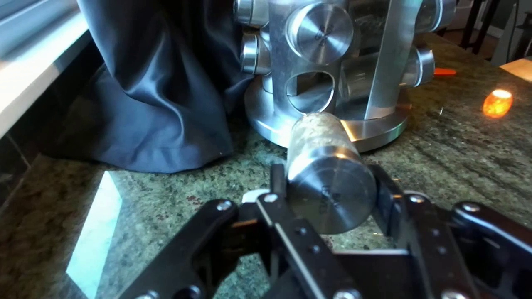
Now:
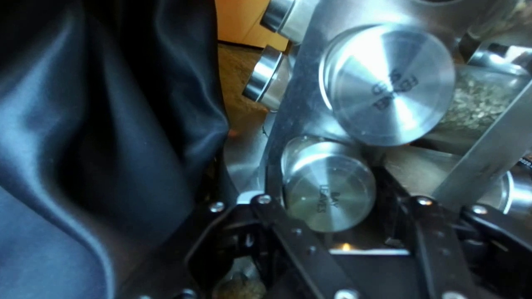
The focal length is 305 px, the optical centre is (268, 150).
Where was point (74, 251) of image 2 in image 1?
[173, 123]
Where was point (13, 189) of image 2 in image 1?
[150, 100]
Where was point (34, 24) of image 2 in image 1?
[150, 40]
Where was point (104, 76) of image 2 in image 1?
[180, 57]
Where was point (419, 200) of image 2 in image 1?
on the gripper
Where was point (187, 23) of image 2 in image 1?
[220, 20]
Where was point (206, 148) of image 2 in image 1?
[238, 87]
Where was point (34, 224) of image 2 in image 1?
[161, 120]
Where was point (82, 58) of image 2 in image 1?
[170, 50]
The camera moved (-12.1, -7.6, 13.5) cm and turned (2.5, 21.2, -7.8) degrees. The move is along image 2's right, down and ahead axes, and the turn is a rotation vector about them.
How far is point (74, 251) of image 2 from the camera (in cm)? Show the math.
Same point in image 1: (173, 123)
Lens distortion: small
Without the rotation = (173, 123) rotated by (-2.5, -21.2, 7.8) degrees = (32, 108)
Disparity in y = 108 - 251 = -143 px
Pixels from centre = 108 - 150 = -42 px
Depth = (focal length · move down - pixels from centre · move ahead) / disparity = (305 · (-7.6) - (-42) · 13.5) / (-143) = (-2318 - (-567)) / (-143) = -1751 / (-143) = 12.2 cm
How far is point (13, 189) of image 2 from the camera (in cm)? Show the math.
Same point in image 1: (150, 100)
Lens distortion: small
Without the rotation = (150, 100) rotated by (-2.5, -21.2, 7.8) degrees = (2, 75)
Disparity in y = 75 - 189 = -114 px
Pixels from centre = 75 - 150 = -75 px
Depth = (focal length · move down - pixels from centre · move ahead) / disparity = (305 · (-7.6) - (-75) · 13.5) / (-114) = (-2318 - (-1012.5)) / (-114) = -1305.5 / (-114) = 11.5 cm
